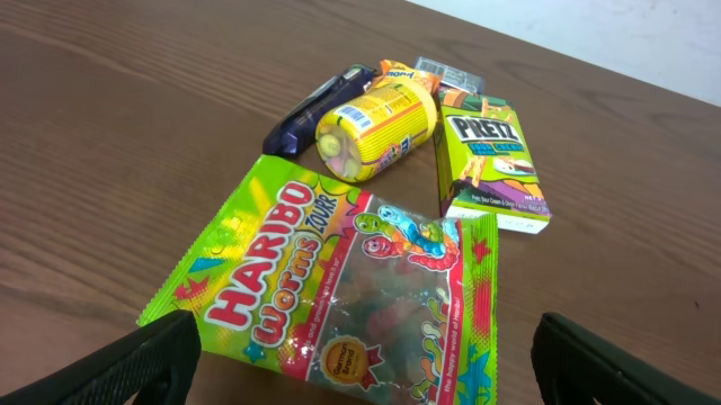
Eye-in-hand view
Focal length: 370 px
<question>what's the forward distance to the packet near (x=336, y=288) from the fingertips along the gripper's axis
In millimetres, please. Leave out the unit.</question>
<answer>94</answer>
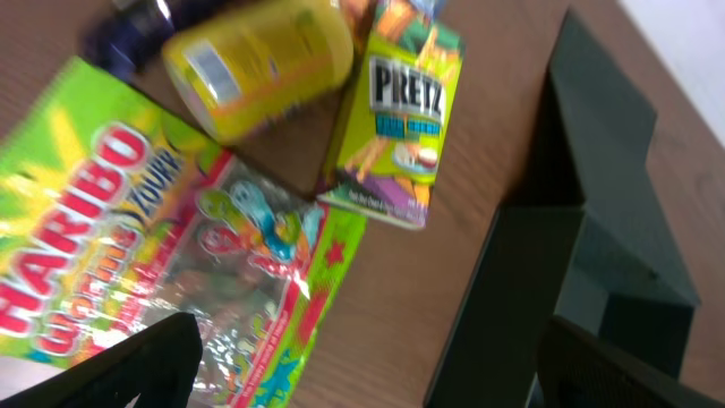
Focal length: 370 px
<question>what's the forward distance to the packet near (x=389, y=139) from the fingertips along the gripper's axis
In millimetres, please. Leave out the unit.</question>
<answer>165</answer>
